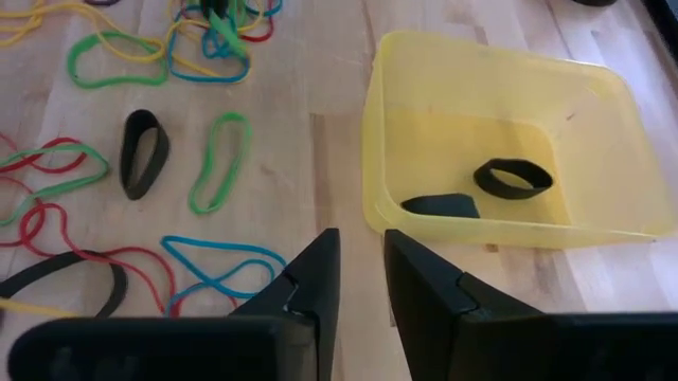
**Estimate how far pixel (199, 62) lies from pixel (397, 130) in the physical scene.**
That's roughly 6.3 in.

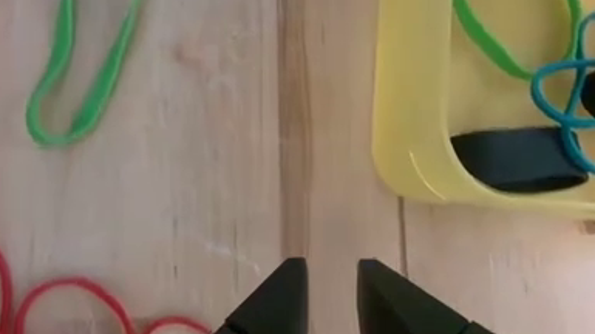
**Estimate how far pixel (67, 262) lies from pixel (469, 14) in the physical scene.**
That's roughly 6.6 in.

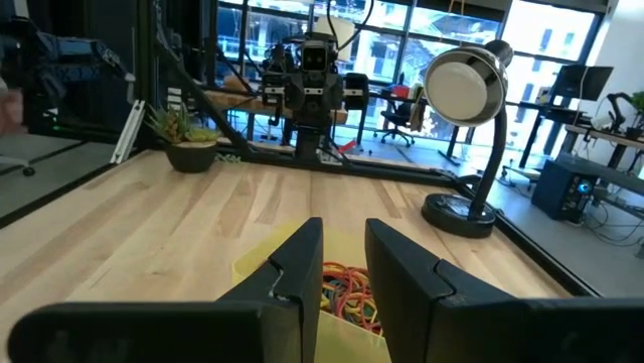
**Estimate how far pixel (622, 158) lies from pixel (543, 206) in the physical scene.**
That's roughly 37.1 in.

